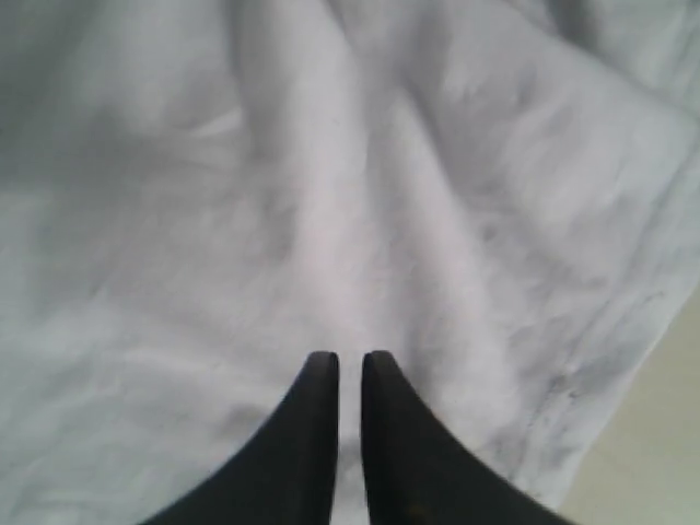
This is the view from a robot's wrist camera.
Measured from the fingertips, the hem seen at <578, 410> is 10 centimetres away.
